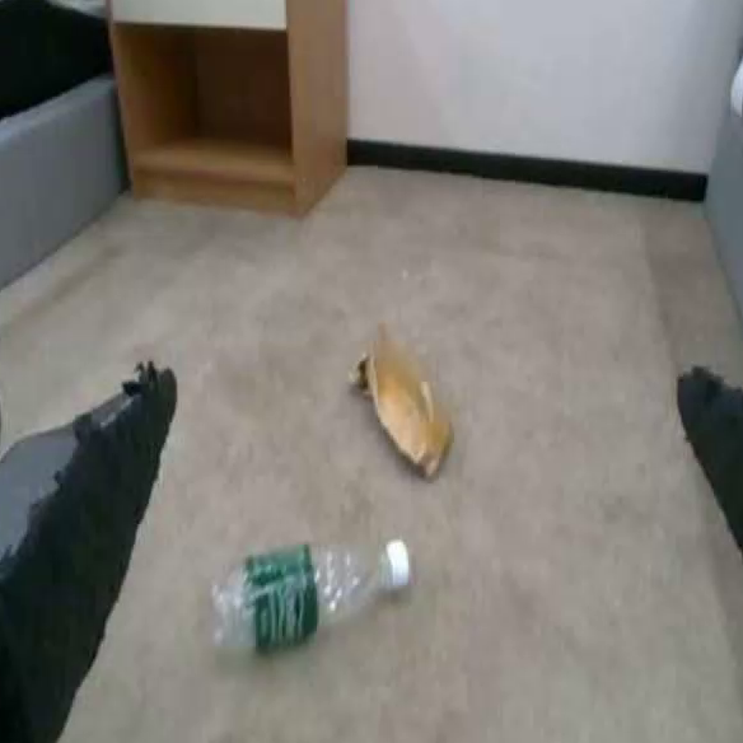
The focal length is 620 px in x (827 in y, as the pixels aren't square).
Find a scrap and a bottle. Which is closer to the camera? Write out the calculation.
Scrap: at (407, 405), depth: about 74.1 cm
Bottle: at (303, 582), depth: about 52.2 cm
Depths: 52.2 < 74.1
Closer: bottle
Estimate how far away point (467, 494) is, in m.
0.694
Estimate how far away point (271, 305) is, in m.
1.012
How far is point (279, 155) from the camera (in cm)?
136.4
